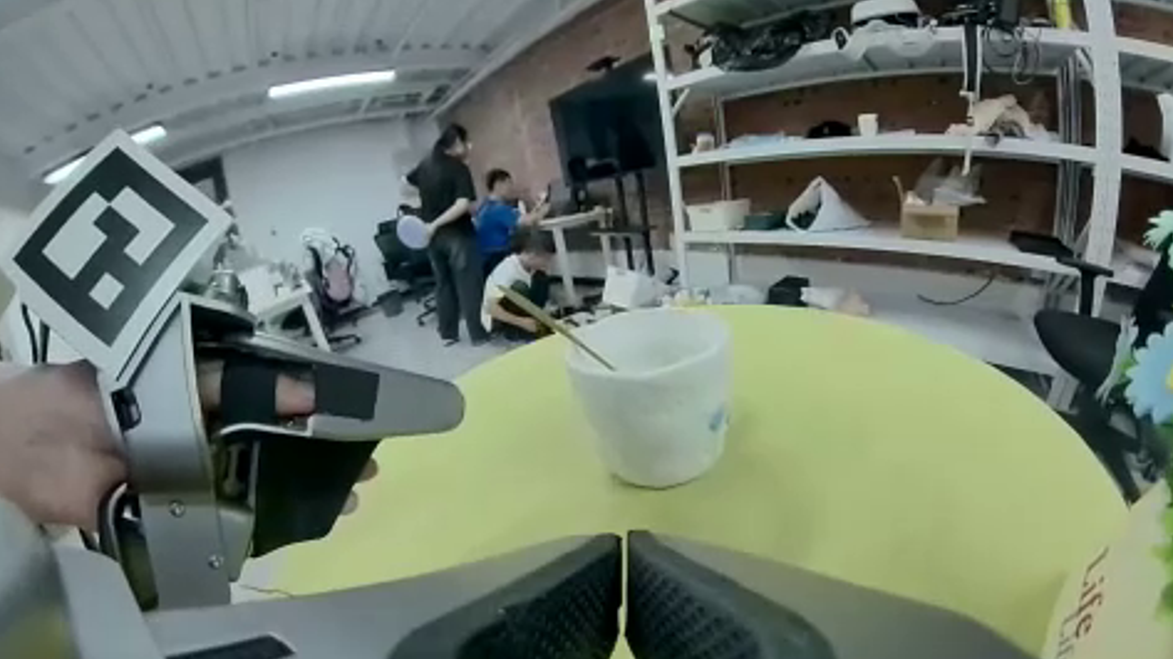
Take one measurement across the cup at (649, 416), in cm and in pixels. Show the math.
True size ≈ 12.4 cm
Opposite edges: (649, 308), (649, 486)
Size in the image = 486 − 308 = 178 px
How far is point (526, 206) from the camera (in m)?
4.326
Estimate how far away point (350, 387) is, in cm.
13.7
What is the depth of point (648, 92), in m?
2.243
